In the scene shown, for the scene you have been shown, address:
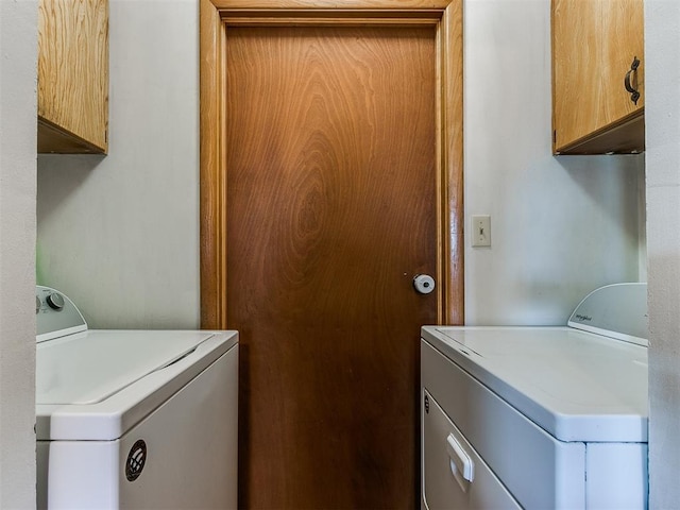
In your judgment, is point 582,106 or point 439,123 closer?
point 582,106

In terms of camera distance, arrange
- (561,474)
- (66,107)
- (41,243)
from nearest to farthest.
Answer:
1. (561,474)
2. (66,107)
3. (41,243)

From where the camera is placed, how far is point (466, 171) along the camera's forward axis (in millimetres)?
1283

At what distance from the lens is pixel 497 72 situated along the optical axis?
50.3 inches

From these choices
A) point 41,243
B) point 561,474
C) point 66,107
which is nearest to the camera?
point 561,474

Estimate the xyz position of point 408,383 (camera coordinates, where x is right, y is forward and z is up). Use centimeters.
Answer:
(24, 132, -46)

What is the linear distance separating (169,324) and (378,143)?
0.96 meters

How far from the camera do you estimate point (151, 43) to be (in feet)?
4.14

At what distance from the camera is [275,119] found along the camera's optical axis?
1.33 metres

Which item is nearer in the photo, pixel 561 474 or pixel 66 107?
pixel 561 474

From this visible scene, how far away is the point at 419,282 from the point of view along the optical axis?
1315 mm

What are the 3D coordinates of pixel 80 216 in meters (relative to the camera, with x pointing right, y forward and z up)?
(-0.88, 1.26, 0.13)

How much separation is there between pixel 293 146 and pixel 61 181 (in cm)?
79

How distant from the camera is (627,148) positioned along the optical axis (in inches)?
47.1

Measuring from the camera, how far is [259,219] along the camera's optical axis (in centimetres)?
133

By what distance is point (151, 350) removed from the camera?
0.91m

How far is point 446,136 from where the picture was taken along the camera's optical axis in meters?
1.28

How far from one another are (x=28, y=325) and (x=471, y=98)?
4.36 feet

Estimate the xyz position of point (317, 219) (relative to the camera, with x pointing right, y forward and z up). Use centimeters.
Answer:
(-8, 133, 13)

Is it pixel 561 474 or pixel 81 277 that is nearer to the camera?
pixel 561 474

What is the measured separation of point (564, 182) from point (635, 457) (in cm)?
102

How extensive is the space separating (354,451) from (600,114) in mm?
1301

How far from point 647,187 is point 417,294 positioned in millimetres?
904
